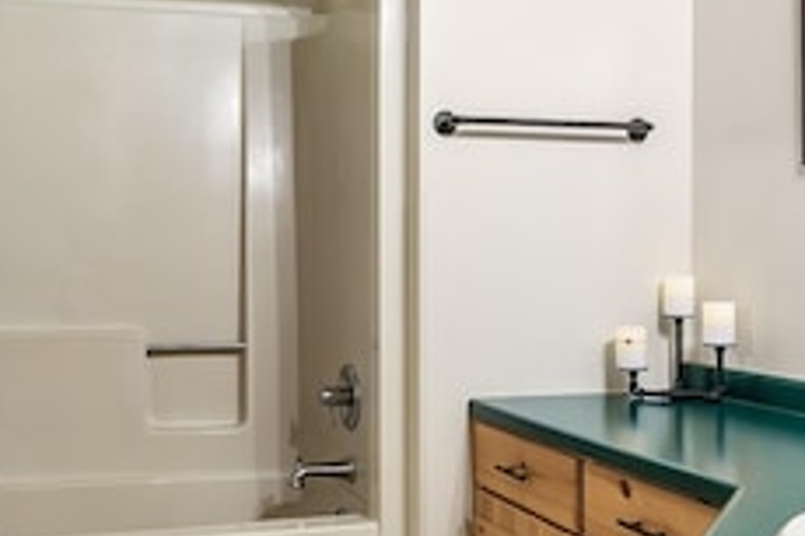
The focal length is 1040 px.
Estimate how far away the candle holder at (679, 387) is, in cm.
261.7
